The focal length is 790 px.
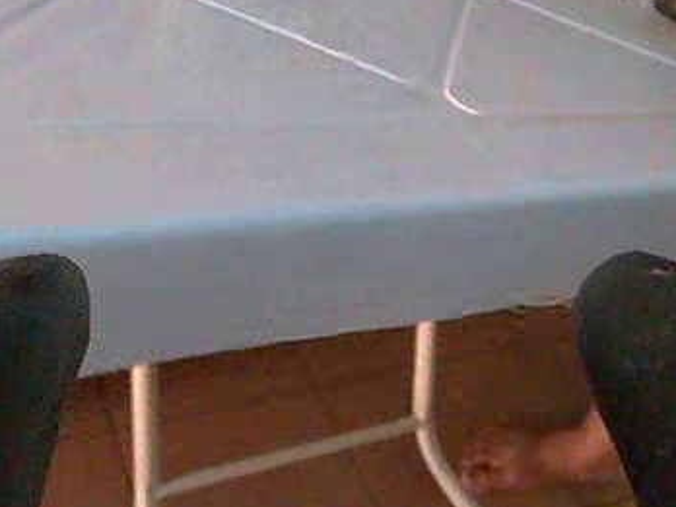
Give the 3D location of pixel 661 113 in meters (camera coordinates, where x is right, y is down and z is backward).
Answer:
(0.105, -0.045, -0.263)

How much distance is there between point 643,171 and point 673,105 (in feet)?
0.196

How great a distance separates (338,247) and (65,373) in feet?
0.295

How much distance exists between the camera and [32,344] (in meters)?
0.079

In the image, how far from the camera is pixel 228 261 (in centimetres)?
16.0

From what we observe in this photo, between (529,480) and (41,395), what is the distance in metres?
0.979

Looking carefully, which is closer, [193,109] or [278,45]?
[193,109]

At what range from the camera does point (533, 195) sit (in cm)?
19.8

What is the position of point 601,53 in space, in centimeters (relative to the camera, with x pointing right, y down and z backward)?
(9.5, -7.3, -29.4)

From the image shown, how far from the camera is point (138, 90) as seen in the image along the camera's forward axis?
191mm

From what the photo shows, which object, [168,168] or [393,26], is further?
[393,26]

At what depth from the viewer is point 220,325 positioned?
16.7cm

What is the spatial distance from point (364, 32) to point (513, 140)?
0.064m

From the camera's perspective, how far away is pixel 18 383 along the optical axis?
0.075 m

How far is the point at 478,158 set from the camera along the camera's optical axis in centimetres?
20.7

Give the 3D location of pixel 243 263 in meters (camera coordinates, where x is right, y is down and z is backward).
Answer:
(-0.019, 0.002, -0.162)

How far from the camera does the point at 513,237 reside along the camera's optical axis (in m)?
0.199

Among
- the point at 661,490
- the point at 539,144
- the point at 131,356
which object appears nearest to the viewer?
the point at 661,490

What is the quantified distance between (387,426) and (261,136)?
0.812 metres

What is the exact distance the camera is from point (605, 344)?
9.8 cm

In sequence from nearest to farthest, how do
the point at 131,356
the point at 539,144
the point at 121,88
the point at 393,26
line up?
the point at 131,356
the point at 121,88
the point at 539,144
the point at 393,26

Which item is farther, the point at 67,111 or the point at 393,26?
the point at 393,26

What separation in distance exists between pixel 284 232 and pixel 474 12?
0.536 feet
